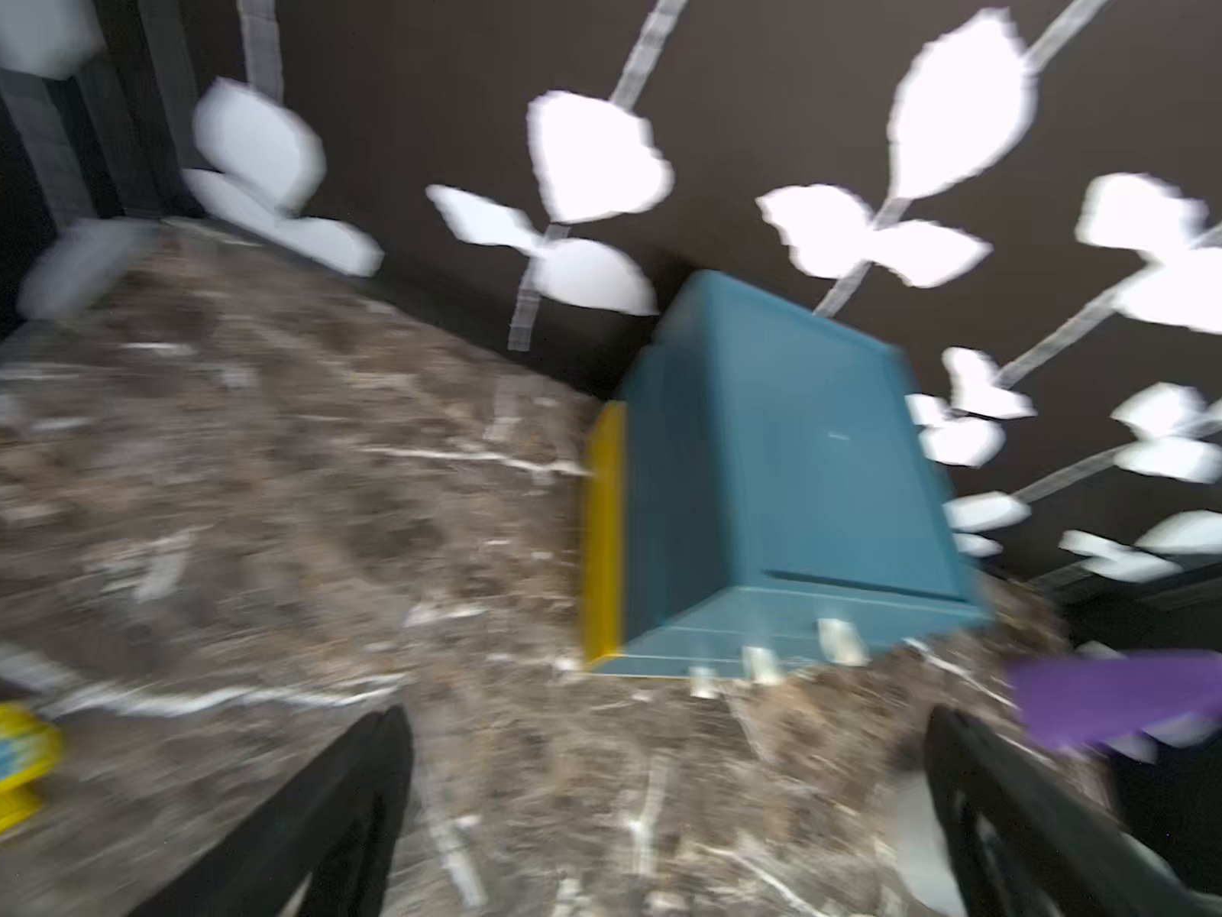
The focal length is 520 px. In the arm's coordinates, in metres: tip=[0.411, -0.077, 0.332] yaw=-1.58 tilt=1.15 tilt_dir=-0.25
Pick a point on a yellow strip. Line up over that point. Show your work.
Yellow strip: pixel (606, 444)
Where the gripper would land: (437, 809)
Offset right in the picture ≈ 0.073 m
Offset up in the picture ≈ 0.260 m
Picture right, in the arm's axes = (cos(yaw), sin(yaw)) = (cos(-1.58), sin(-1.58)) = (-0.009, -1.000)
Picture up, in the arm's axes = (-sin(yaw), cos(yaw)) = (1.000, -0.009)
Move = offset right × picture right + offset up × picture up = 0.073 × (-0.009, -1.000) + 0.260 × (1.000, -0.009) = (0.259, -0.075) m
New position = tip + move = (0.411, -0.077) + (0.259, -0.075) = (0.670, -0.152) m
Length of the move = √(0.259² + (-0.075)²) = 0.270 m
Already lined up (within 0.02 m)? 0.270 ≥ 0.02, so no
